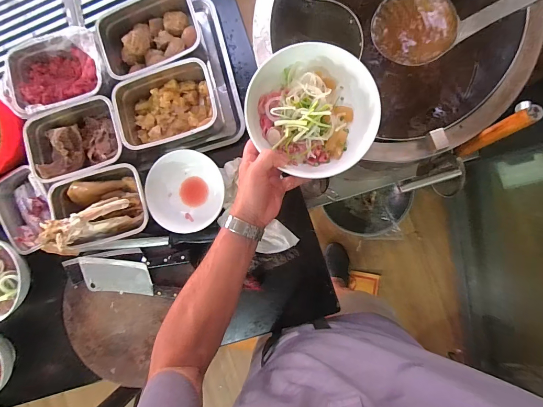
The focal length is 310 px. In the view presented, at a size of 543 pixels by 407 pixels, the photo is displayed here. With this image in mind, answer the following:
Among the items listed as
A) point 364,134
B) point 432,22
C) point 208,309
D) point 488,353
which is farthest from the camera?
point 488,353

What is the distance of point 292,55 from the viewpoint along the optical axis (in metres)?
0.47

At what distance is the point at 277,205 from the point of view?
47.4cm

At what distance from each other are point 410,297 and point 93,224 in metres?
1.25

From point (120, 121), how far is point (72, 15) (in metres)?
1.33

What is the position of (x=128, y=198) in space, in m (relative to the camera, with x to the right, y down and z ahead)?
(-0.311, -0.012, 0.690)

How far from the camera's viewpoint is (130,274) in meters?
0.69

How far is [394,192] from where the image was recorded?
122.7cm

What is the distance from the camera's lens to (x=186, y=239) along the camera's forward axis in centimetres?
67.4

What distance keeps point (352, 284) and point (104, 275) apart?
3.233 feet

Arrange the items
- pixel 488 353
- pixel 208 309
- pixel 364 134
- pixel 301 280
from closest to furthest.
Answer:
pixel 208 309 → pixel 364 134 → pixel 301 280 → pixel 488 353

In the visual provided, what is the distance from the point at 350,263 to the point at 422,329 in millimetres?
412

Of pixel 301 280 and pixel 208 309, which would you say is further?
pixel 301 280

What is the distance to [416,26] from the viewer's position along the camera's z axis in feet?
1.84

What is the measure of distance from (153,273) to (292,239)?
0.31 meters

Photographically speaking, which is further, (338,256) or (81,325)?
(338,256)

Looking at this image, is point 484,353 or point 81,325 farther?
point 484,353

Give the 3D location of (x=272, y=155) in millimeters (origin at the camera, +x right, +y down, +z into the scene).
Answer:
(2, -68, 440)

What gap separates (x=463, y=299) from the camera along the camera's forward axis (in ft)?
4.13

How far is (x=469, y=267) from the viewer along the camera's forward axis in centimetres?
125.3

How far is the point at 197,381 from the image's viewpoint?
40.1 centimetres

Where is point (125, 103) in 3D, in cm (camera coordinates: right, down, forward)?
(-30.5, -21.1, 66.4)

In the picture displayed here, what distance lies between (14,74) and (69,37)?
16.2cm
